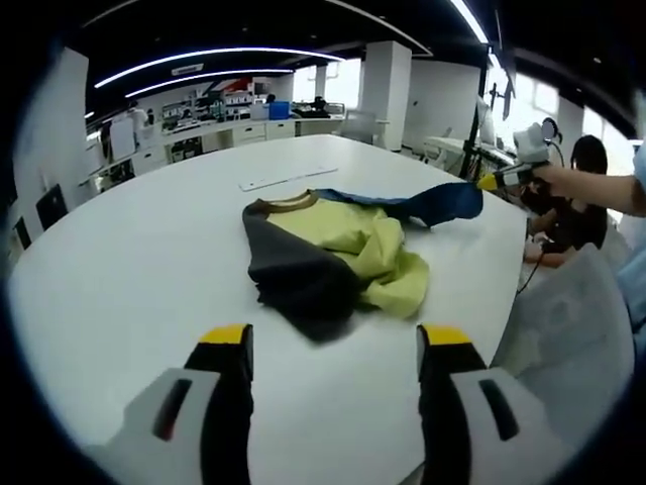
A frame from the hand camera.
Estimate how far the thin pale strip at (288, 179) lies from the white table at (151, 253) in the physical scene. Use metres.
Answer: 0.388 m.
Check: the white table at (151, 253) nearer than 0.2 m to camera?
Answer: No.
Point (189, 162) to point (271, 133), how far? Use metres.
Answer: 1.689 m.
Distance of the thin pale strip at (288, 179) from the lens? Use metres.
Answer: 0.551 m.
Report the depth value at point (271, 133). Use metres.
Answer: 2.187 m.
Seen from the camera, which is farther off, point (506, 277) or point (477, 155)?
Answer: Point (477, 155).
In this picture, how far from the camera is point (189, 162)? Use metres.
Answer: 0.738 m.
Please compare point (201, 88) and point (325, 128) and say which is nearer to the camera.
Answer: Point (325, 128).
